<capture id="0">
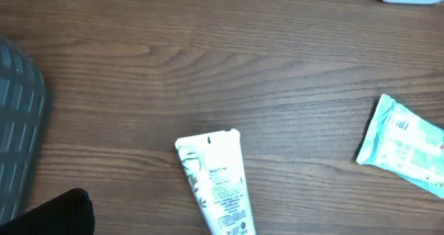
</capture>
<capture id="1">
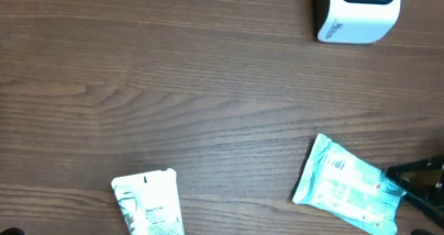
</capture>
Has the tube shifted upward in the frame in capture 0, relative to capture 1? yes
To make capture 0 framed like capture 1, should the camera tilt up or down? up
